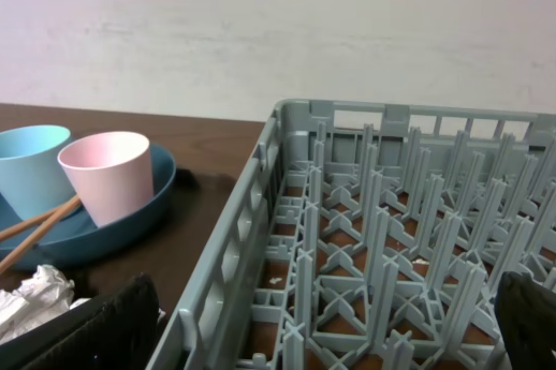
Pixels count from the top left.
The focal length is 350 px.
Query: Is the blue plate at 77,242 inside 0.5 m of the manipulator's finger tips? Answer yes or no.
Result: Yes
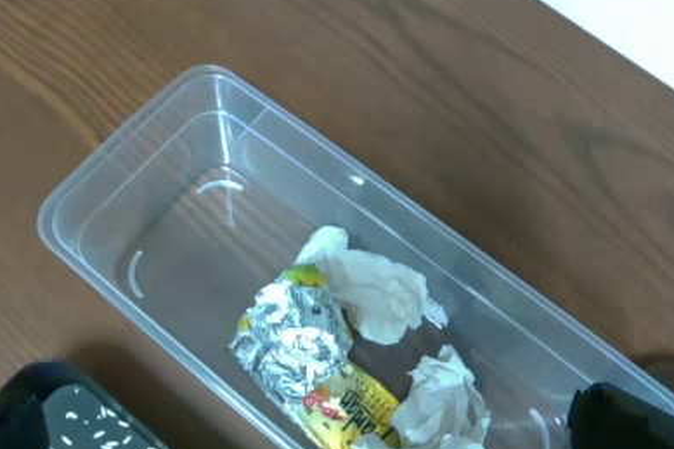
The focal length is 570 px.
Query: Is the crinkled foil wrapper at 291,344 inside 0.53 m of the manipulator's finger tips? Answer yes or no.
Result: Yes
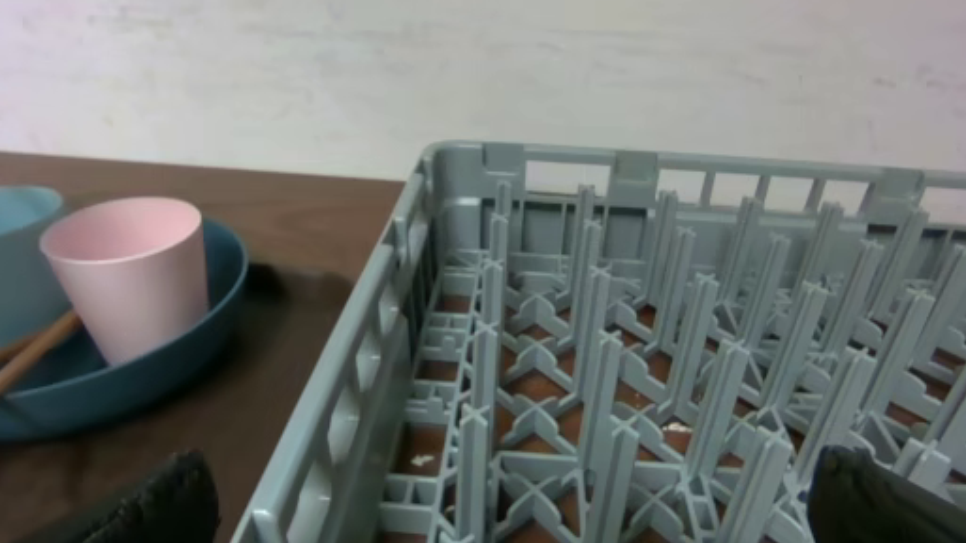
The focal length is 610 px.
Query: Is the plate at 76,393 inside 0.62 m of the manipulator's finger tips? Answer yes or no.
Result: Yes
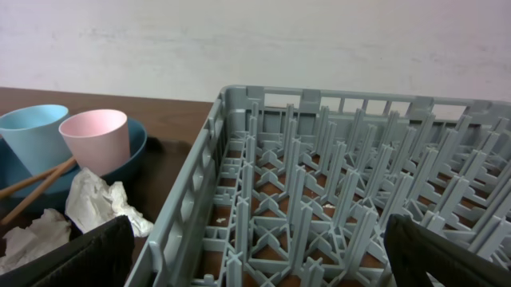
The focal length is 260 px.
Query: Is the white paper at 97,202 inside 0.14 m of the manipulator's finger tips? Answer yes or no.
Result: No
